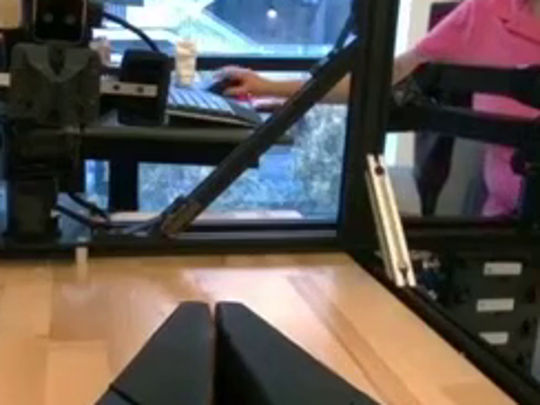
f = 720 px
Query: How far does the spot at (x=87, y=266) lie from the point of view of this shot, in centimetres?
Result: Looks like 71.1 cm.
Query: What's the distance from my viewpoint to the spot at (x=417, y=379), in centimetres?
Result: The depth is 53.9 cm.
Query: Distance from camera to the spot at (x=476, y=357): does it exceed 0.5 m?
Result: Yes
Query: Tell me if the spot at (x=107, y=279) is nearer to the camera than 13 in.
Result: No
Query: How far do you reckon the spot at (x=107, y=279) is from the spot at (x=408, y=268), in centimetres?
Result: My estimate is 30.4 cm.
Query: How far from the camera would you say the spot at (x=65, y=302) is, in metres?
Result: 0.626 m from the camera.
